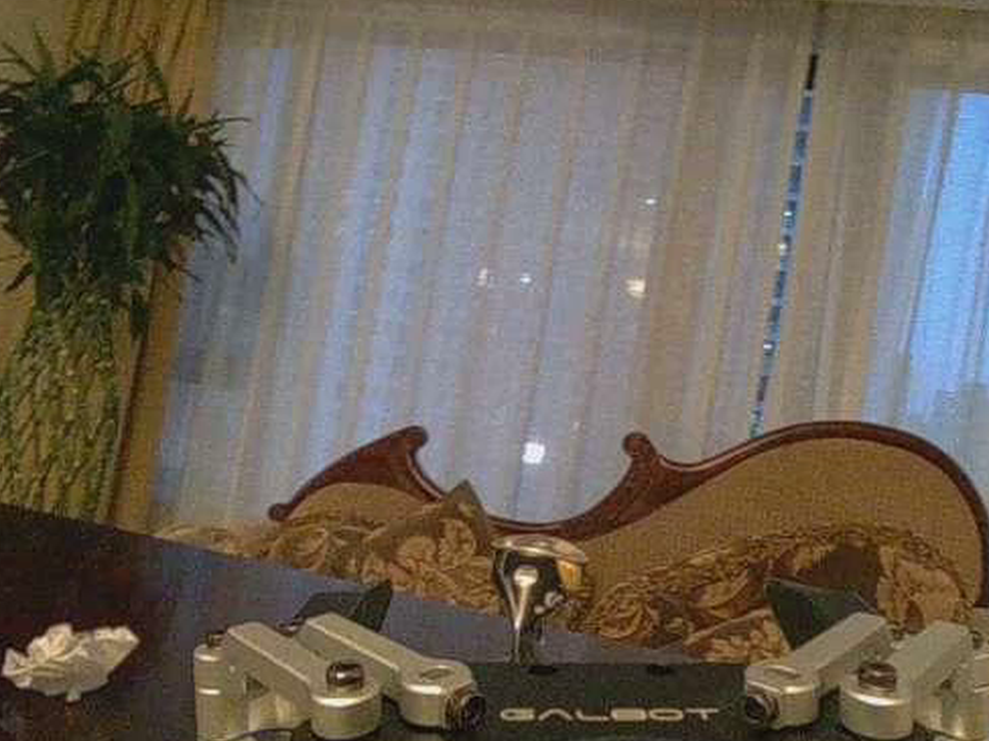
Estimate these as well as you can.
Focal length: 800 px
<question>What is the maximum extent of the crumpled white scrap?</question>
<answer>5.2 cm</answer>
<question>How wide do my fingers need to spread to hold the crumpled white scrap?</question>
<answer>3.4 cm</answer>
